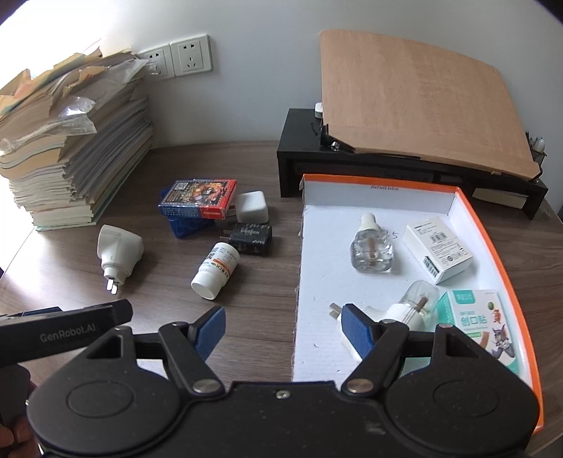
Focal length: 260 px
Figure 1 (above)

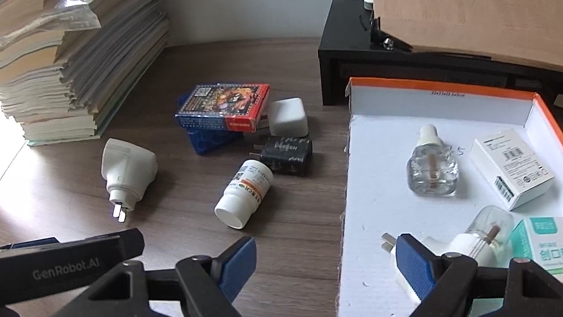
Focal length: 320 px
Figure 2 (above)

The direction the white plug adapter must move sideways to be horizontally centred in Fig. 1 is right.
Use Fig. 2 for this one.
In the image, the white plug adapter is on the left.
